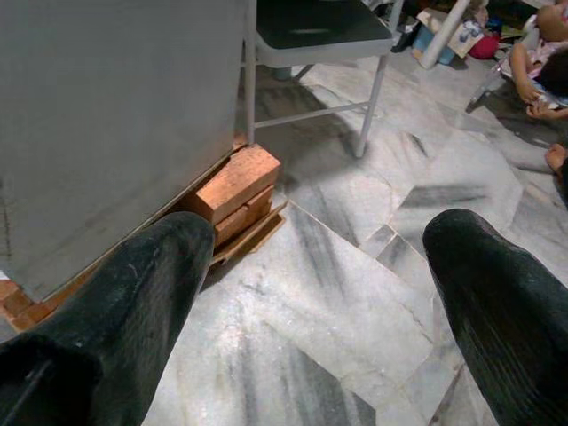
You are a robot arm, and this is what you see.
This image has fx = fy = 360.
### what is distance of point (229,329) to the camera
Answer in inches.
29.9 in

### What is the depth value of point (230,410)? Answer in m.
0.678 m

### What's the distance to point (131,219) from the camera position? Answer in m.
0.565 m

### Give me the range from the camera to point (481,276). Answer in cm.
7.6 cm

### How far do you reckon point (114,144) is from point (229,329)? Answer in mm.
467 mm

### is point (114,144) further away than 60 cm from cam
No

